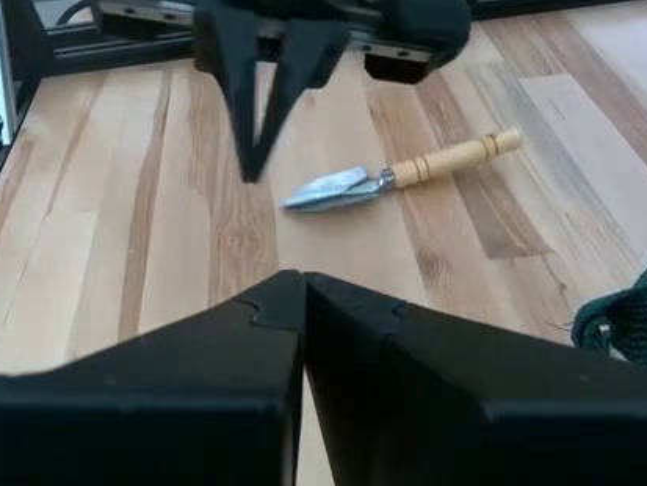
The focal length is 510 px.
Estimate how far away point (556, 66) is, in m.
0.44
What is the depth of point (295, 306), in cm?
7.7
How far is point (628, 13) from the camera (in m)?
0.49
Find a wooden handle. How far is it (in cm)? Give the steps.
Location: (475, 151)
Opposite edges: (396, 176), (521, 137)
Apparent span = √((521 - 396)² + (176 - 137)²) = 131 px
Physical span ≈ 9.6 cm
Distance from the camera = focal length · physical span / apparent span = 510 · 9.6 / 131 = 37.4 cm
